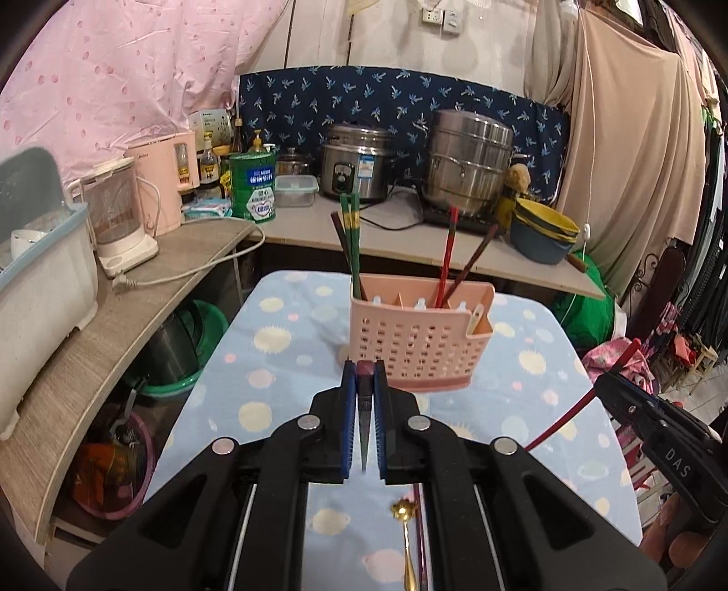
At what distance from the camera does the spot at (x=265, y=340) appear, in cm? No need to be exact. 43 cm.
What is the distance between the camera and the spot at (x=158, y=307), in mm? 357 mm.
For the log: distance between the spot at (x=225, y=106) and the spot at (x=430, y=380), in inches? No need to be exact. 52 in.
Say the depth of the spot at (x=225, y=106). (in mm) 924 mm.
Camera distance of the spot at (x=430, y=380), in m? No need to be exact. 0.37 m.
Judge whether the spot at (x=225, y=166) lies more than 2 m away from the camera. No.
